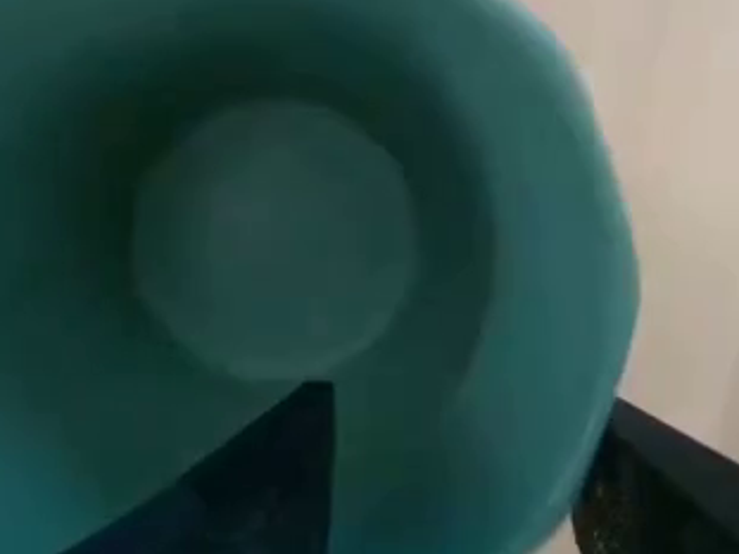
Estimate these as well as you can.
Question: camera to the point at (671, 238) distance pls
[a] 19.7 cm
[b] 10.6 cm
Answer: a

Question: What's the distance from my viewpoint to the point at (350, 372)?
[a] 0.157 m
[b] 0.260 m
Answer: a

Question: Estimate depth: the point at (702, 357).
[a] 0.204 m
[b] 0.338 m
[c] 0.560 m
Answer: a

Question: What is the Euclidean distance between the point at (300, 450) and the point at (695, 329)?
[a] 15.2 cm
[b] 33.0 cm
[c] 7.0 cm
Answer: a

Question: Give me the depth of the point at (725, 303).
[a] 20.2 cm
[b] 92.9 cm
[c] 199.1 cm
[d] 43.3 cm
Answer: a

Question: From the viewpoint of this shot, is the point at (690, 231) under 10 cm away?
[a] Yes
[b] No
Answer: b

